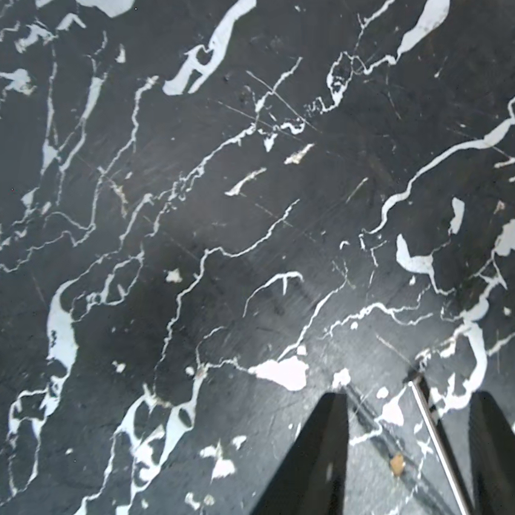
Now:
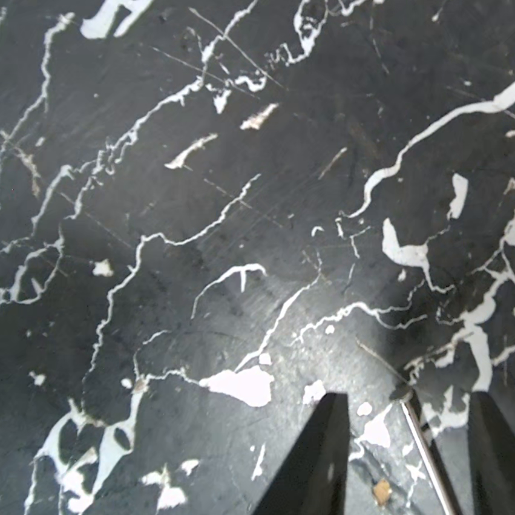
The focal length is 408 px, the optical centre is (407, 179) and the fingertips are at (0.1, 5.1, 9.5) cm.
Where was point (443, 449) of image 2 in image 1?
[447, 427]
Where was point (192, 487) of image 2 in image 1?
[241, 459]
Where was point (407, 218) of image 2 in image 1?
[416, 234]
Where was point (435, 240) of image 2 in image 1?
[438, 251]
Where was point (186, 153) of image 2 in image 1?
[242, 183]
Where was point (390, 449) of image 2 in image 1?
[403, 427]
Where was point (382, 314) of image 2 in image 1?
[397, 313]
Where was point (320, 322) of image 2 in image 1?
[346, 320]
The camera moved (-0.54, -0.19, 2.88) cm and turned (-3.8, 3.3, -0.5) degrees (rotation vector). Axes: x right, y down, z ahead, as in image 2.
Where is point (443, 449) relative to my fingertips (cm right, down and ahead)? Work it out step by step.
In image 1: (447, 427)
Lens distortion: small
Corrected for the turn = (447, 427) rotated by (3.8, -3.3, 0.5) degrees = (420, 391)
Shift in y = 391 − 449 = -58 px
Pixels from centre = 391 − 179 = 212 px
Depth = (focal length × move down − pixels from centre × move ahead) / shift = (408 × (-0.19) − 212 × 2.88) / (-58) = (-77.52 − 610.56) / (-58) = -688.08 / (-58) = 11.9 cm
Right of the camera ≈ 1.1 cm
Down from the camera ≈ 7.4 cm
From the fingertips = (right, down, depth) − fingertips = (1.1, 7.4, 11.9) − (0.1, 5.1, 9.5) = (1.0, 2.3, 2.4) cm
Between the fingers? no
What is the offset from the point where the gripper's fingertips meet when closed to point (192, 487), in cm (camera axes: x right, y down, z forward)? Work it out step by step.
In image 1: (241, 459)
Lens distortion: small
Corrected for the turn = (241, 459) rotated by (3.8, -3.3, 0.5) degrees = (218, 426)
Shift in y = 426 − 487 = -61 px
Pixels from centre = 426 − 179 = 247 px
Depth = (focal length × move down − pixels from centre × move ahead) / shift = (408 × (-0.19) − 247 × 2.88) / (-61) = (-77.52 − 711.36) / (-61) = -788.88 / (-61) = 12.9 cm
Right of the camera ≈ -6.8 cm
Down from the camera ≈ 9.1 cm
From the fingertips = (right, down, depth) − fingertips = (-6.8, 9.1, 12.9) − (0.1, 5.1, 9.5) = (-6.9, 4.0, 3.4) cm
Between the fingers? no
